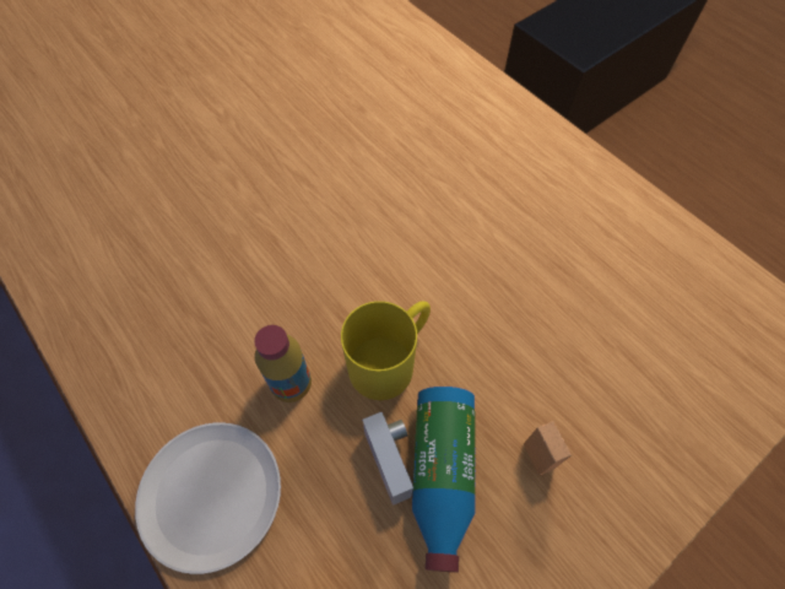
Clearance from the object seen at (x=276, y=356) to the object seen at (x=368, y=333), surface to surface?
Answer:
4.0 cm
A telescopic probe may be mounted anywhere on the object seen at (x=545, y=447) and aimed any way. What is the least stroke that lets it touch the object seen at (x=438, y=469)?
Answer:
5.4 cm
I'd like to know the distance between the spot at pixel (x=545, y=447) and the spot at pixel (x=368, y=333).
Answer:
21.6 cm
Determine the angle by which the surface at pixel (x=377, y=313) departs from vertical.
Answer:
0 deg
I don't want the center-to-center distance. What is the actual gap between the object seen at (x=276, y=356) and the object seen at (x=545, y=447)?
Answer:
23.3 cm
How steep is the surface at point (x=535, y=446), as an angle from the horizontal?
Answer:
90 deg
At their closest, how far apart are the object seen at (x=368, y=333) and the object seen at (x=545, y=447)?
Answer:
13.3 cm
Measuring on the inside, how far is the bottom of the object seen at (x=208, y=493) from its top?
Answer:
0.9 cm
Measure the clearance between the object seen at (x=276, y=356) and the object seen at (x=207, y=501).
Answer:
4.4 cm
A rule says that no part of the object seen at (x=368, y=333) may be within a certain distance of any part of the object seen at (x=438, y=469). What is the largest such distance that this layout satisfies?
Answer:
1.8 cm
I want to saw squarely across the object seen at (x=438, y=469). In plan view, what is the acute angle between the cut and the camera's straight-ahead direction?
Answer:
86 deg
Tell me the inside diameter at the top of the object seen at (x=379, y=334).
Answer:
7.1 cm
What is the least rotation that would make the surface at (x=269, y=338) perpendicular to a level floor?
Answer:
90 deg
